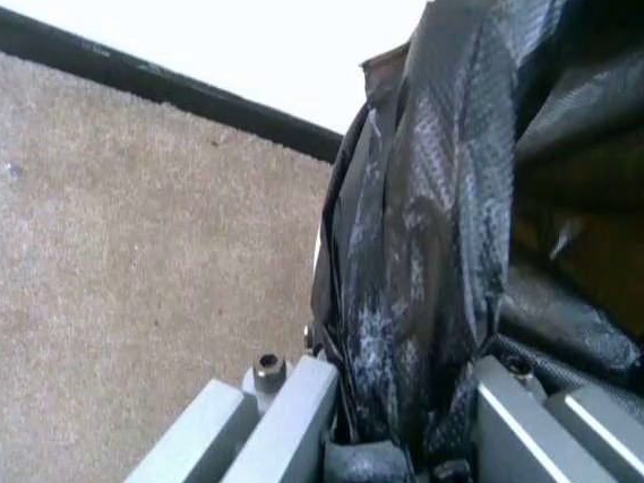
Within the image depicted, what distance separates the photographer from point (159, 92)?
540mm

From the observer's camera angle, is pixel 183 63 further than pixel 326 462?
Yes

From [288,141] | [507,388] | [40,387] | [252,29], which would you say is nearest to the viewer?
[507,388]

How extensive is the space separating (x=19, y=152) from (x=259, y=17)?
32.4cm

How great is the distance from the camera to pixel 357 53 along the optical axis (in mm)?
477

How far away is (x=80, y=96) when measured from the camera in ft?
1.695

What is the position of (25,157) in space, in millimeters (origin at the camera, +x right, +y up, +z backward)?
(-368, 78, -468)

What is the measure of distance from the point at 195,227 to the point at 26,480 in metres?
0.268

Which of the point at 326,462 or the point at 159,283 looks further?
the point at 159,283

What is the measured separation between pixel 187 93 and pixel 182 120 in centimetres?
3.3

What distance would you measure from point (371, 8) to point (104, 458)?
0.480 metres

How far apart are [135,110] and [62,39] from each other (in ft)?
0.330

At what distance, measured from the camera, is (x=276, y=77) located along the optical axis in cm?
51.7

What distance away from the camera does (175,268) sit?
0.486 meters

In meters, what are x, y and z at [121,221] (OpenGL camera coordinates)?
(-0.259, 0.019, -0.483)

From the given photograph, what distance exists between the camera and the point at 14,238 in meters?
0.435

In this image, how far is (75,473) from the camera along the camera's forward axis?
1.255 feet

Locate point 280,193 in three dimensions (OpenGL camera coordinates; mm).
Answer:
(-64, 55, -577)

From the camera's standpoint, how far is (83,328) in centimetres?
42.9

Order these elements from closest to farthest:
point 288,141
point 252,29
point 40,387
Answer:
point 40,387, point 252,29, point 288,141

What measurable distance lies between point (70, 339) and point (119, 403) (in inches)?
3.05

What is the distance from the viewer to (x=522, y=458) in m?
0.066

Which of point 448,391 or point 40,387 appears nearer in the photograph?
point 448,391
